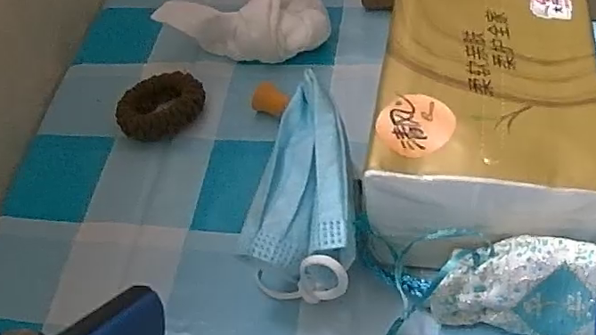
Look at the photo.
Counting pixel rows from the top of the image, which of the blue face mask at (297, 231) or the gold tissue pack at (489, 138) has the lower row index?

The gold tissue pack

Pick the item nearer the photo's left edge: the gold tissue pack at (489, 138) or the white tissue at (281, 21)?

The white tissue

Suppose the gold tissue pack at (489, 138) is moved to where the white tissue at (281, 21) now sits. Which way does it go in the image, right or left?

Left

